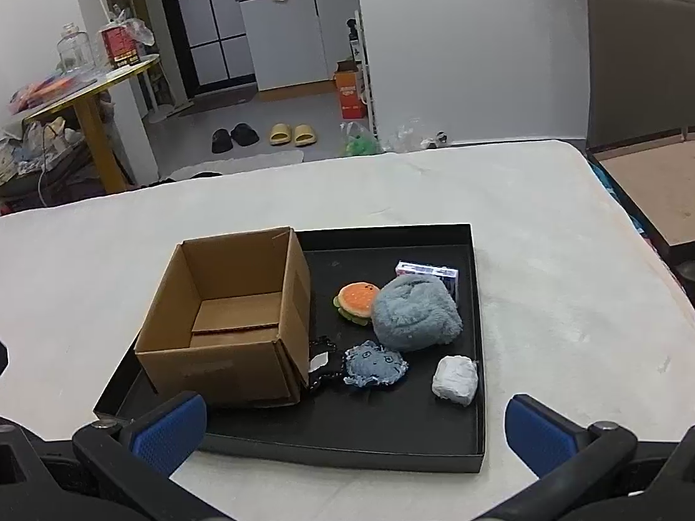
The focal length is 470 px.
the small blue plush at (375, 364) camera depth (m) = 0.467
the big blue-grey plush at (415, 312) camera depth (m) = 0.456
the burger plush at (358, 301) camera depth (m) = 0.535
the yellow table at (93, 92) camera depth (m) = 1.029
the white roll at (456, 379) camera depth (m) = 0.428
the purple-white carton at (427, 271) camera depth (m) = 0.520
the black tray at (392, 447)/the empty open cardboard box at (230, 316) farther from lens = empty open cardboard box
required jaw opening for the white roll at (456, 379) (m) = 0.044
